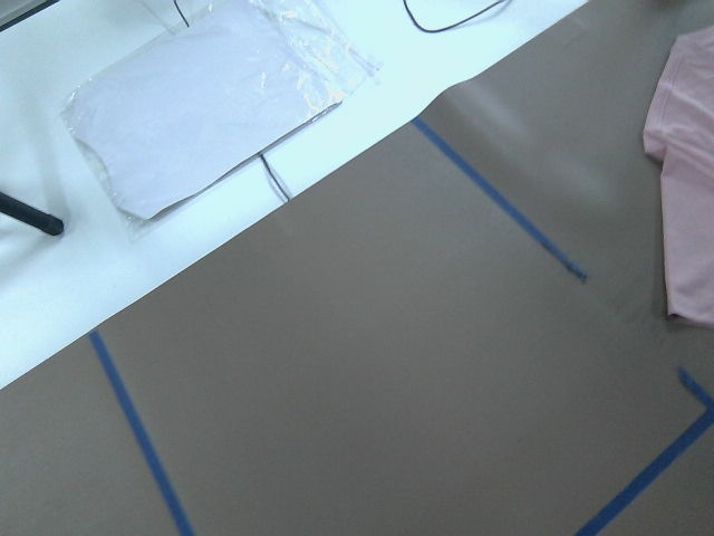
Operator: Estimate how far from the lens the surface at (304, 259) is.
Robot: about 51.6 cm
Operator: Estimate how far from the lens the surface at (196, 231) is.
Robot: about 66.8 cm
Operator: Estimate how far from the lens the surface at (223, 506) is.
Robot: about 43.0 cm
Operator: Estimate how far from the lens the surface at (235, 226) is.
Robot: about 66.6 cm
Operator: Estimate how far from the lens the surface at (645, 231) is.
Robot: about 48.7 cm
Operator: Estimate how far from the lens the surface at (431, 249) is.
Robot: about 50.5 cm
